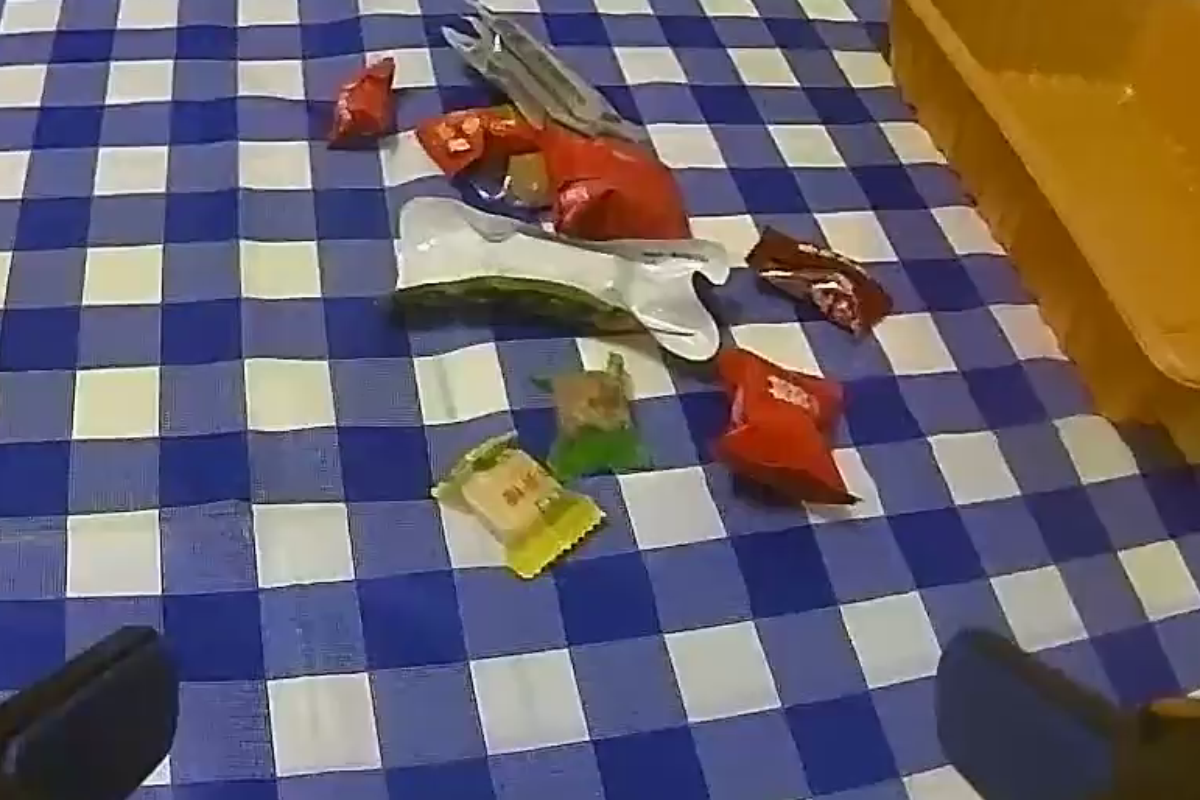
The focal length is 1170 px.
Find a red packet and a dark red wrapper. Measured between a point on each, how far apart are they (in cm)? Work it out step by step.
Red packet: at (609, 189), depth ≈ 39.8 cm
Dark red wrapper: at (783, 414), depth ≈ 34.3 cm
Offset in the image plane ≈ 9.0 cm
Depth offset = 39.8 - 34.3 = 5.5 cm
Straight-line distance = √(offset in the image plane² + depth offset²) = √(9.0² + 5.5²) = 10.5 cm
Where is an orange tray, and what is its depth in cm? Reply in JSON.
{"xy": [1197, 245], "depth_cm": 48.6}
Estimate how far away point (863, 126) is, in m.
0.50
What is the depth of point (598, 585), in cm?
33.1
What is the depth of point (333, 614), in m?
0.31
